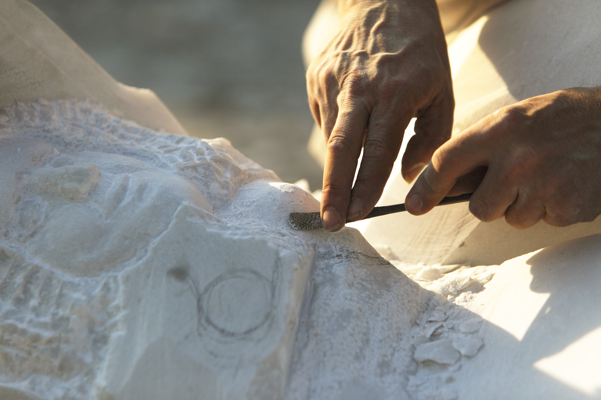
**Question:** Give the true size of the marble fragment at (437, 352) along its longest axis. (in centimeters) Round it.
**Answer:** Approximately 3cm

